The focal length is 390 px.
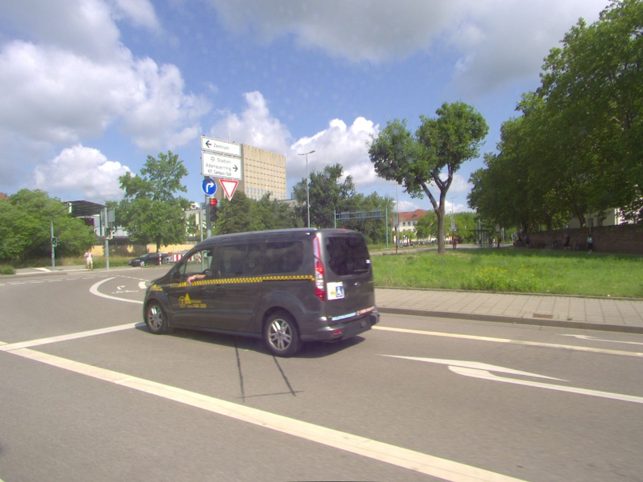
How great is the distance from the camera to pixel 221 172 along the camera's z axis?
14362 mm

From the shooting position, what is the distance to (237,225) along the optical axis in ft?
229

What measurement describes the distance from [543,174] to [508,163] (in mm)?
4236

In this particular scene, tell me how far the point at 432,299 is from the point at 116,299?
969 cm

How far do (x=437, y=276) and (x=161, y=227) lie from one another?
46.9 m

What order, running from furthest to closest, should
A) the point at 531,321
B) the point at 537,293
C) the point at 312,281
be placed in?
the point at 537,293 → the point at 531,321 → the point at 312,281

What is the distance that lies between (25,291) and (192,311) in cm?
1269

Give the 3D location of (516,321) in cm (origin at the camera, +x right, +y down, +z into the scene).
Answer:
(394, 156, 784)

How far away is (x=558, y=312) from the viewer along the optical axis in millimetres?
8178

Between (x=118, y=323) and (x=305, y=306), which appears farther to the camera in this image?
(x=118, y=323)

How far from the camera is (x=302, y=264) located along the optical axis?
17.8ft

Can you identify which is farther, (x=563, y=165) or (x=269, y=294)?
(x=563, y=165)

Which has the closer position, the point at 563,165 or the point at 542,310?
the point at 542,310

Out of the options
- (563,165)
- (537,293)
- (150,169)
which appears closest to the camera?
(537,293)

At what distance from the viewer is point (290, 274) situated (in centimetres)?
559

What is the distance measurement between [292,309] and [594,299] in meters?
8.17

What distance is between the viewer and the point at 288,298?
552 cm

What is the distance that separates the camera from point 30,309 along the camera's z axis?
10.8m

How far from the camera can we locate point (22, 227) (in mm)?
40434

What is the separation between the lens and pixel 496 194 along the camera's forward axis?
49.7 meters

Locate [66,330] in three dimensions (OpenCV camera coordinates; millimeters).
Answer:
(-4959, 1682, 7757)

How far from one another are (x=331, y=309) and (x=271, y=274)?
1059 mm

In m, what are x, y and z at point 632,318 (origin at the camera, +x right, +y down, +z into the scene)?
(5.99, 1.44, 7.42)
